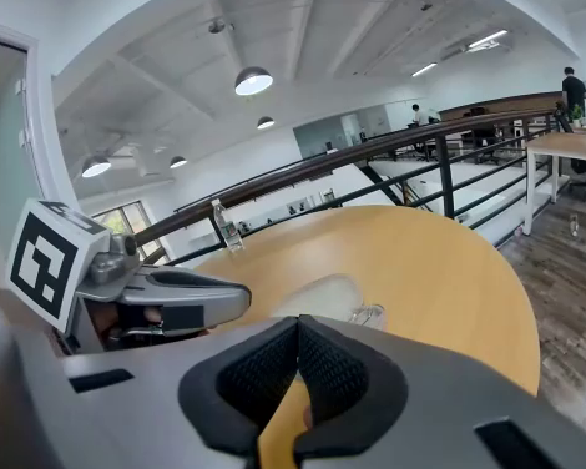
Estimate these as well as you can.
**Estimate the true distance between the surface at (294, 227) and the case near (322, 296).**
0.50 m or so.

**farther from camera: the surface at (294, 227) or the case near (322, 296)?**
The surface at (294, 227) is the more distant one.

**How far back from the lens is the surface at (344, 50)?**
Approximately 3.50 m.

**Compare the depth of the surface at (360, 192) and the surface at (195, 155). Which is farther?**
That would be the surface at (195, 155).

**8.7 m — is the surface at (331, 105) closer than that to the camera?**
Yes.

**Work out how far the surface at (331, 105) is from the surface at (459, 349).**
That's roughly 6.61 m.

**what is distance of the surface at (459, 349) to the camera**
Maybe 0.18 m.

**Report the point-to-point distance between the surface at (360, 192) and the surface at (195, 155).**
roughly 6.09 m

